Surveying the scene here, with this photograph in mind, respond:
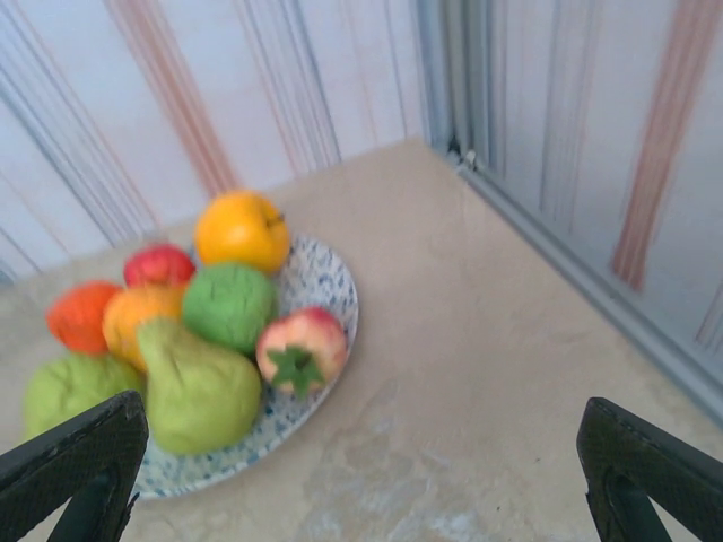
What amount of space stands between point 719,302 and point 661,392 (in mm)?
82

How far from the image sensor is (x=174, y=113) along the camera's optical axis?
1.464 ft

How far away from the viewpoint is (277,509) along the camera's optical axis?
0.257m

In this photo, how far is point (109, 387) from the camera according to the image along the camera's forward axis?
0.279 m

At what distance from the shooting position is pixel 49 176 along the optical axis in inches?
17.57

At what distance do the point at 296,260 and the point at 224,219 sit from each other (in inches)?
3.14

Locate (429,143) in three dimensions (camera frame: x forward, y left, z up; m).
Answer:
(0.538, -0.086, 0.150)

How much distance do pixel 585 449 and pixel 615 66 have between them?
0.989ft

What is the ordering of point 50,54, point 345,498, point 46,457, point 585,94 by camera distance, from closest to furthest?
point 46,457
point 345,498
point 585,94
point 50,54

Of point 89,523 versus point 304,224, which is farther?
point 304,224

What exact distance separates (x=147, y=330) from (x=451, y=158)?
374 mm

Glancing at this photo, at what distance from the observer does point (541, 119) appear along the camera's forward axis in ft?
1.309

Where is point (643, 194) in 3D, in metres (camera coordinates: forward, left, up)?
(0.319, -0.205, 0.053)

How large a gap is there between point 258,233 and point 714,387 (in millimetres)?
322

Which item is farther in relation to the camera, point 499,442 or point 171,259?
point 171,259

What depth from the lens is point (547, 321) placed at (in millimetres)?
311

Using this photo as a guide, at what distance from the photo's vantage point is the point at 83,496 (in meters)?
0.082

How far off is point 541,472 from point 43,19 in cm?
50.3

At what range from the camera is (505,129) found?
1.518 feet

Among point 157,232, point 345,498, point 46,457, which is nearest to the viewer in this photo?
point 46,457

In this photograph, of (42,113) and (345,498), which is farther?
(42,113)

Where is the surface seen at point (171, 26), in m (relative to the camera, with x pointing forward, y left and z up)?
(0.400, 0.170, 0.219)

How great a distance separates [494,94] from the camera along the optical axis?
1.508 ft
